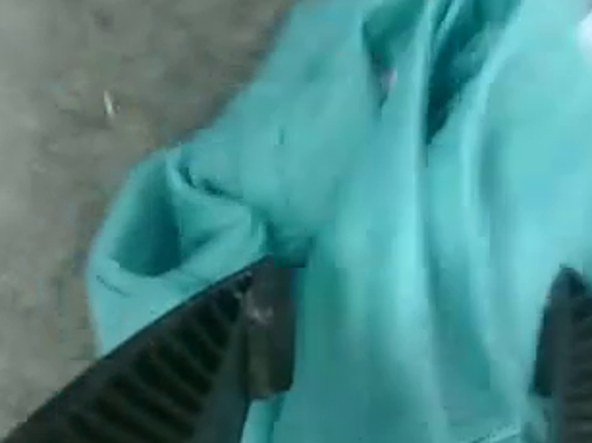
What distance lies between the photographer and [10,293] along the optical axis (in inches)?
6.68

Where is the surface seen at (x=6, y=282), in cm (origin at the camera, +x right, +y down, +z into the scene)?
(-5.4, 1.1, 16.9)

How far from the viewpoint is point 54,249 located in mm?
169

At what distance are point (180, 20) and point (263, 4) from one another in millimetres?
16

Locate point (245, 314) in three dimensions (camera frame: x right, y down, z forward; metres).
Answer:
(-0.007, 0.013, 0.119)

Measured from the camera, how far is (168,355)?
0.360ft

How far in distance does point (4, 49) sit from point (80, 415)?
0.287 feet

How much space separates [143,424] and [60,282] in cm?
7.7

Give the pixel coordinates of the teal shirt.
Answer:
(490, 162)

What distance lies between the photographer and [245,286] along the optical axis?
0.12 meters

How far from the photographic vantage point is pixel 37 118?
164 mm

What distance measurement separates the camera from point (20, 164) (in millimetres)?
166

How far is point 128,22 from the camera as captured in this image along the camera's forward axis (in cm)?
16.2

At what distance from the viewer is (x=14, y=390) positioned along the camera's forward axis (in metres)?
0.17
